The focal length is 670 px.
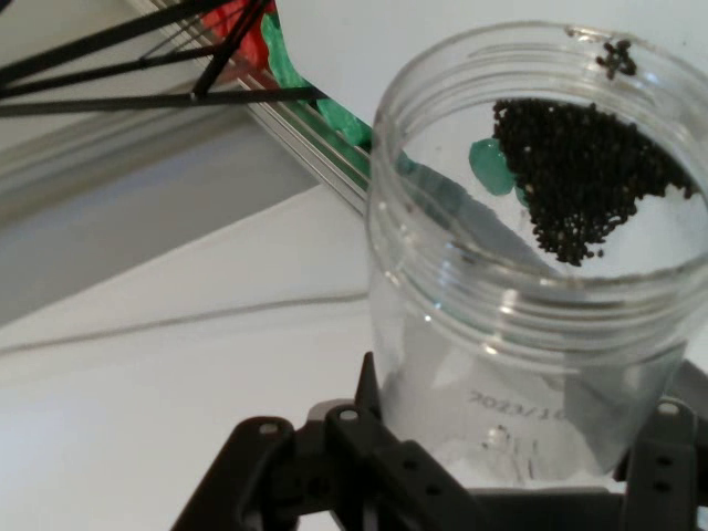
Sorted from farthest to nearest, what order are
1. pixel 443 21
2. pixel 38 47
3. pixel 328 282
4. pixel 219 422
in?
pixel 38 47 → pixel 328 282 → pixel 219 422 → pixel 443 21

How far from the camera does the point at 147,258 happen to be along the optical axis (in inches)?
35.15

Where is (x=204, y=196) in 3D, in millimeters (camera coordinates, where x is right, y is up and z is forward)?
(-219, 101, 982)

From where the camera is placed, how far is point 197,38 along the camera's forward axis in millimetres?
1177

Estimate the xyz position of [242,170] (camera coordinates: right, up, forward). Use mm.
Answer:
(-169, 144, 1018)

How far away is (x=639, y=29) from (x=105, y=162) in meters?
0.880

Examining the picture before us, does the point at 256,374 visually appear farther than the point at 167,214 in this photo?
No

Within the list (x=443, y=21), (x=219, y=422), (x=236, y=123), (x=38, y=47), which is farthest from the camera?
(x=38, y=47)

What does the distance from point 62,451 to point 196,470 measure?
14.1 cm

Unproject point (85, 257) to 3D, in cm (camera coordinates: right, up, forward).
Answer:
(-36.0, 1.1, 90.7)

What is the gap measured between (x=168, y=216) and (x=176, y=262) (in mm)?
110

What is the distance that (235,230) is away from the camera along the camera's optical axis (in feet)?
2.993

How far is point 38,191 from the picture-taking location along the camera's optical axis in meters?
1.021

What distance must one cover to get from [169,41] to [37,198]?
0.398m

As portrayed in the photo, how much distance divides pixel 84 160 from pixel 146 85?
21.5 cm

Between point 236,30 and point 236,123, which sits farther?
point 236,123

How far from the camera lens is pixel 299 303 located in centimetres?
80.1

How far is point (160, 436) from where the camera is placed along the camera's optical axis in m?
0.684

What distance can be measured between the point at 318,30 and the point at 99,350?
1.414 ft

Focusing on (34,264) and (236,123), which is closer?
(34,264)

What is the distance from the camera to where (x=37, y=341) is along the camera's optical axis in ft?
2.561

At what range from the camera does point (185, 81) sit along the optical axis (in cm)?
118.6

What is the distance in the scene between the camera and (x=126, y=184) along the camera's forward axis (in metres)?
1.021
